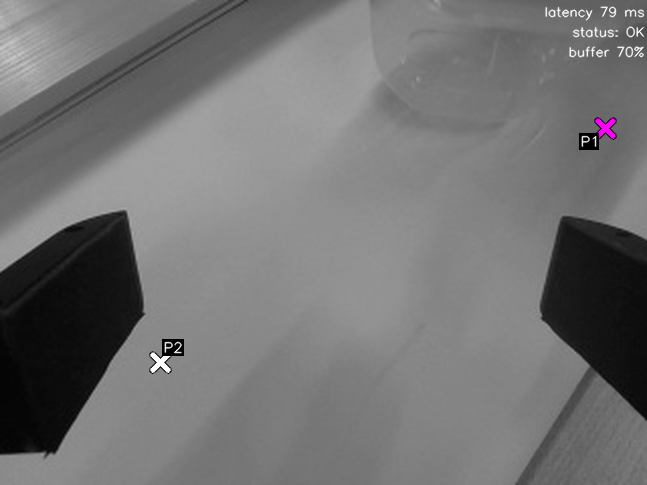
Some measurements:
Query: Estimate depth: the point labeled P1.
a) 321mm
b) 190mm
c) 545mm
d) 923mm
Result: b
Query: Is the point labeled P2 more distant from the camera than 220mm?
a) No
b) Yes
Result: a
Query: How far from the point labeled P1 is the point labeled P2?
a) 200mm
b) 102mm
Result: a
